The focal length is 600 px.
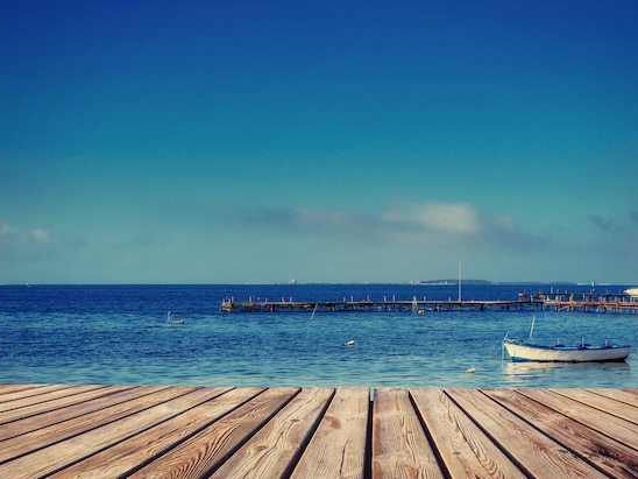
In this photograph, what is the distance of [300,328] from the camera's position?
62.3m

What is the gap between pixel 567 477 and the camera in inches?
90.1

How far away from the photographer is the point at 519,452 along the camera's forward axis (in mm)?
2645

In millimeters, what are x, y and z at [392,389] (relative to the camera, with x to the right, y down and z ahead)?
(539, 1096, 4376)

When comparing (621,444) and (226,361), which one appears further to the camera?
(226,361)

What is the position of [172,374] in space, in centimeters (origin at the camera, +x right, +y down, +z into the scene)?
(-749, 694, 3115)

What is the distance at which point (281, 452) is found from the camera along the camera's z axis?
2652 mm

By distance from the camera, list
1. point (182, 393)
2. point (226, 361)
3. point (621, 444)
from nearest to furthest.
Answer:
1. point (621, 444)
2. point (182, 393)
3. point (226, 361)

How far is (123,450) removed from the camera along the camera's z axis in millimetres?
2726

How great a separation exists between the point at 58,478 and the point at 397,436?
4.94ft

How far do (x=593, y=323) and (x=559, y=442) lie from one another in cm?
7218

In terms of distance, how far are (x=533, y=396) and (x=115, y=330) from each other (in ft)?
200

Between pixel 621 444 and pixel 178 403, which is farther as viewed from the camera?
pixel 178 403

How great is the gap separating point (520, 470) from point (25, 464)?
2.02 meters

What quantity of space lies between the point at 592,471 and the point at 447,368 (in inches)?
1197

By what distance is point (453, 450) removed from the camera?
8.77 feet

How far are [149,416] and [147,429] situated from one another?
35 cm

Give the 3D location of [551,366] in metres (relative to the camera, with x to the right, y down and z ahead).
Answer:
(13.29, 7.27, 34.09)

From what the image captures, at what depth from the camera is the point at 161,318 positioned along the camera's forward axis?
262 ft

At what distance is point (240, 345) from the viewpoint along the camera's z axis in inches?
1793

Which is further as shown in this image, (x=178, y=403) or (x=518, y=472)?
(x=178, y=403)

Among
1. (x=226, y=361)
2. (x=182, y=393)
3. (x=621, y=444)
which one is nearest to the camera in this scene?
(x=621, y=444)

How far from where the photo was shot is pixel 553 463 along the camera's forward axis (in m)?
2.49
